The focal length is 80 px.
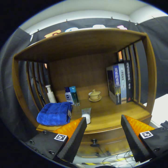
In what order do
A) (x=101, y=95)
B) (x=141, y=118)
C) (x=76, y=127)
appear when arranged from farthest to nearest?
1. (x=101, y=95)
2. (x=141, y=118)
3. (x=76, y=127)

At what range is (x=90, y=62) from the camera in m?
0.563

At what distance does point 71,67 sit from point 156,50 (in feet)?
3.965

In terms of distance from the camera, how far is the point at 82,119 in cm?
13.4

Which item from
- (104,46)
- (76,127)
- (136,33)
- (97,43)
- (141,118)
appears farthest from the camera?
(104,46)

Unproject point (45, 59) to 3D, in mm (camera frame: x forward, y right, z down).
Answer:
(441, -272, -183)

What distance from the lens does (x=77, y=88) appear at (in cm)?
60.8

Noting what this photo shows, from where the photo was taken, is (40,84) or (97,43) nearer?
(97,43)

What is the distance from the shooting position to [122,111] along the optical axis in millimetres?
315

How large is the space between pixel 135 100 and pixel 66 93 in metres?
0.445

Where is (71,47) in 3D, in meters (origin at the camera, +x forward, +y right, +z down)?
(0.348, -0.074, -0.208)

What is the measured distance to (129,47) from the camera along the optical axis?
0.321 meters

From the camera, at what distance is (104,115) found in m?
0.325

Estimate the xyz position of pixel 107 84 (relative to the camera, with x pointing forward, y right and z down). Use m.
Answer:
(0.577, 0.180, 0.005)

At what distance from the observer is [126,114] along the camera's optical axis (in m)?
0.281

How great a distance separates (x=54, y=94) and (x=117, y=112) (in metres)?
0.533

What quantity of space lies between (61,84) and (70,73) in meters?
0.115

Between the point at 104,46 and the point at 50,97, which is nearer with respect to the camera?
the point at 104,46

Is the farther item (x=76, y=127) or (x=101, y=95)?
(x=101, y=95)

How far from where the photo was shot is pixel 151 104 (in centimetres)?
20.4

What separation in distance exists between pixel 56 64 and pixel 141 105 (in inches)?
26.45

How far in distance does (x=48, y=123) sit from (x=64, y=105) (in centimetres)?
15.2

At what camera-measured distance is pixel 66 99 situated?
550 millimetres
